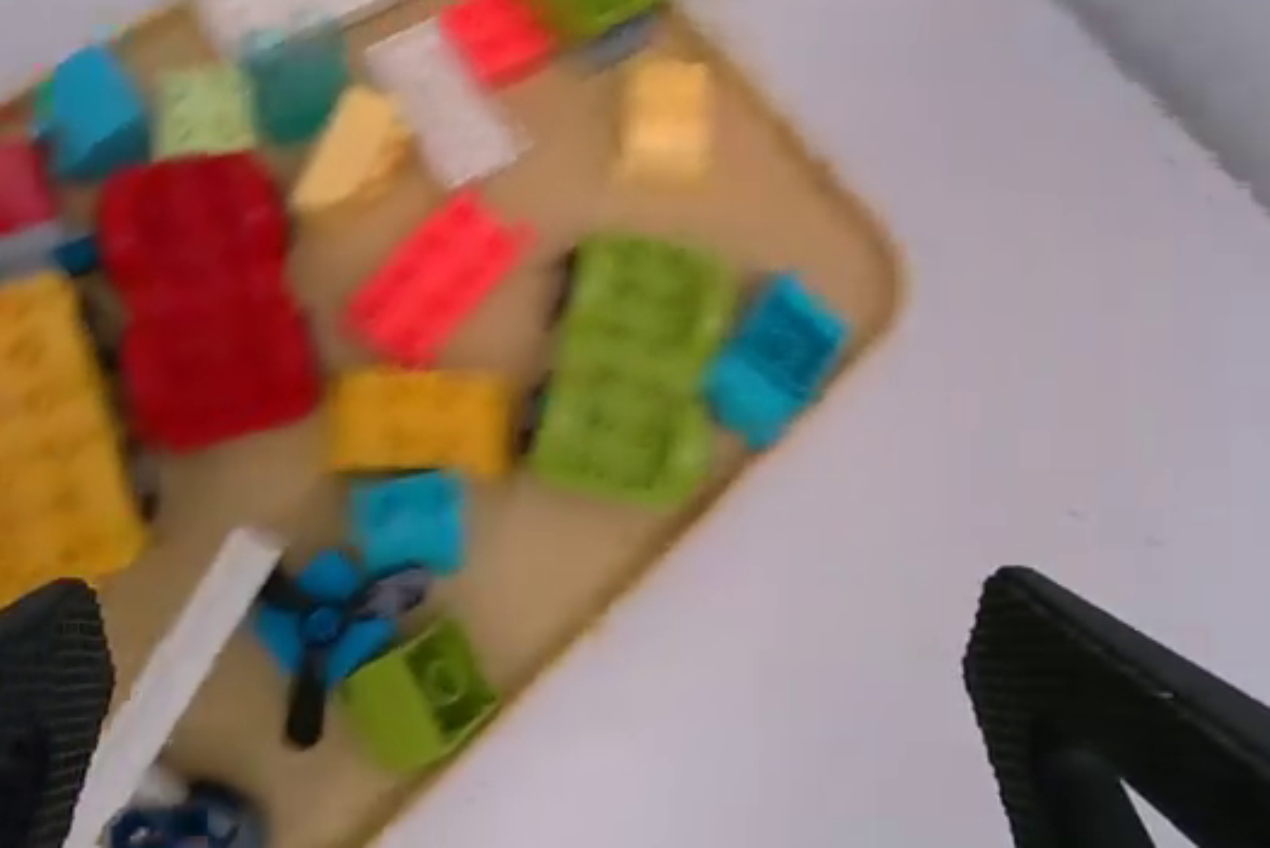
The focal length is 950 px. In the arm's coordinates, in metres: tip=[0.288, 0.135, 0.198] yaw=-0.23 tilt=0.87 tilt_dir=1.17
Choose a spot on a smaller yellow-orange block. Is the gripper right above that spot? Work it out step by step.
Smaller yellow-orange block: at (416, 424)
Where the gripper would land: (405, 658)
Error right in the image ≈ 0.000 m
Error up in the image ≈ 0.072 m
Image right, in the arm's axes = (cos(yaw), sin(yaw)) = (cos(-0.23), sin(-0.23)) = (0.974, -0.228)
Image up, in the arm's axes = (-sin(yaw), cos(yaw)) = (0.228, 0.974)
Move = error right × image right + error up × image up = 0.000 × (0.974, -0.228) + 0.072 × (0.228, 0.974) = (0.016, 0.070) m
New position = tip + move = (0.288, 0.135) + (0.016, 0.070) = (0.304, 0.205) m
Length of the move = √(0.016² + 0.070²) = 0.072 m
Lined up (within 0.02 m)? 0.072 ≥ 0.02, so no
